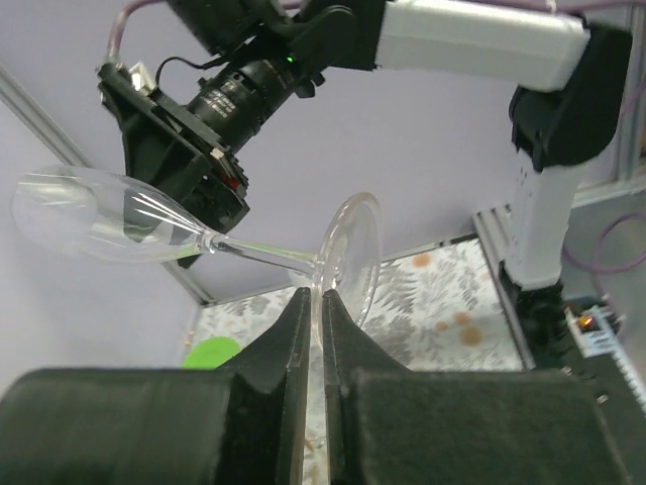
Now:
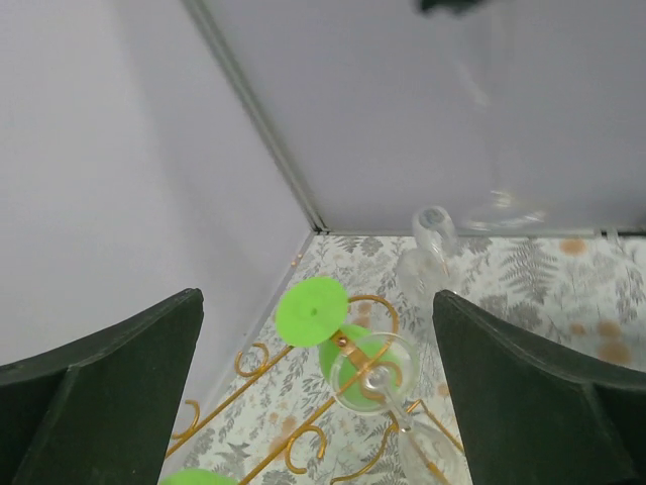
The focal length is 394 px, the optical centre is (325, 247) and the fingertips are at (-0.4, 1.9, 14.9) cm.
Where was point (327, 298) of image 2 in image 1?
[223, 354]
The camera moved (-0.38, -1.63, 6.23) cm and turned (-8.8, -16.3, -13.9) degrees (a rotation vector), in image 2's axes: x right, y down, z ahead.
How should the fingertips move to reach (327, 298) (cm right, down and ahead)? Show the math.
In image 1: (223, 354)
Lens distortion: small
Corrected for the turn = (223, 354) rotated by (8.8, 16.3, 13.9) degrees = (323, 276)
Parallax in y = 276 - 298 = -22 px
Pixels from centre = 276 - 247 = 29 px
Depth = (focal length * move down - pixels from centre * move ahead) / parallax = (394 * (-1.63) - 29 * 6.23) / (-22) = (-642.22 - 180.67) / (-22) = -822.89 / (-22) = 37.4 cm
Right of the camera = (x - centre x) * depth / focal length = (327 - 325) * 37.4 / 394 = 0.2 cm
Down from the camera = (y - centre y) * depth / focal length = (298 - 247) * 37.4 / 394 = 4.8 cm
From the fingertips = (right, down, depth) - fingertips = (0.2, 4.8, 37.4) - (-0.4, 1.9, 14.9) = (0.6, 2.9, 22.5) cm
Would the fingertips close on that exact spot? no
